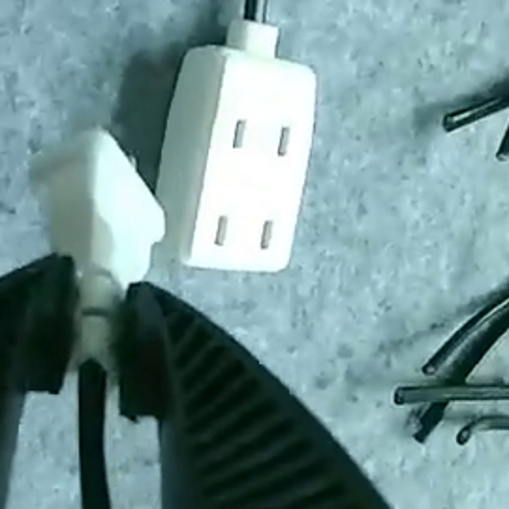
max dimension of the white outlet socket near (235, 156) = 5 centimetres
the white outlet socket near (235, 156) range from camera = 18 centimetres
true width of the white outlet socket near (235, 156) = 3 centimetres
